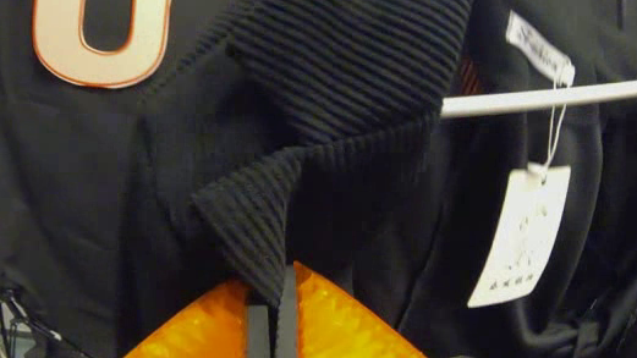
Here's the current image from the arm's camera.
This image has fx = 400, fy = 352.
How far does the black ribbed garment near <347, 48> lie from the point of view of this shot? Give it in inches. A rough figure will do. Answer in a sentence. From where the picture was taken, the black ribbed garment near <347, 48> is about 5 inches away.
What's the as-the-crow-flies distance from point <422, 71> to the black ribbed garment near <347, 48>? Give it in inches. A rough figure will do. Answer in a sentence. Point <422, 71> and the black ribbed garment near <347, 48> are 1 inch apart.
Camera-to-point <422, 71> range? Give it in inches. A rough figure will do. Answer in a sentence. The z-distance from the camera to point <422, 71> is 4 inches.
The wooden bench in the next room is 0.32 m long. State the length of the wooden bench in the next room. 0.32 m
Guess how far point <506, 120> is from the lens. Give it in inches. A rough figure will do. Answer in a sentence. The distance from the camera to point <506, 120> is 7 inches.
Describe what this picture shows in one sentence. Orange gripper fingers are at the edge of a piece of black ribbed fabric among dark clothing, with a white rod and white tags to the right.
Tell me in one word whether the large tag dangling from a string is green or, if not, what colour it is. White
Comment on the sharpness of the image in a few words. Somewhat soft and grainy.
